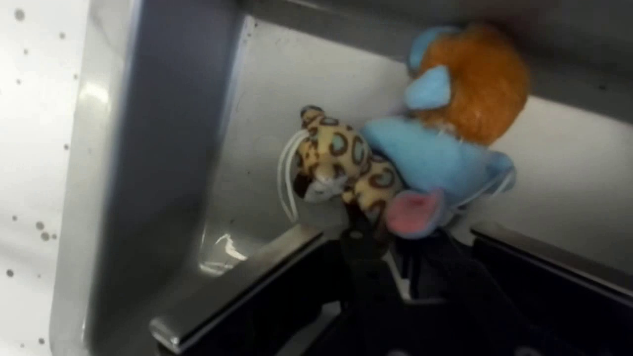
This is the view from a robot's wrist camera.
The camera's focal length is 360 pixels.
**Question:** Report the depth value at the surface at column 219, row 175.
[1] 97 millimeters [2] 51 millimeters [3] 354 millimeters [4] 185 millimeters
**Answer:** [4]

**Question:** Taking 50 millimeters as the threshold, is the blue toy at column 430, row 155 beyond it from the camera?
[1] Yes [2] No
**Answer:** [1]

**Question:** Any idea how far the surface at column 46, row 319 is from the blue toy at column 430, row 155?
[1] 219 millimeters [2] 450 millimeters [3] 314 millimeters [4] 153 millimeters
**Answer:** [4]

**Question:** Is the camera closer to the surface at column 46, row 319 than to the surface at column 250, row 79?
[1] Yes [2] No
**Answer:** [1]

**Question:** Measure the straight-line distance from the sink at column 158, row 123 to the surface at column 475, row 28.
[1] 38 millimeters [2] 68 millimeters [3] 122 millimeters [4] 21 millimeters
**Answer:** [3]

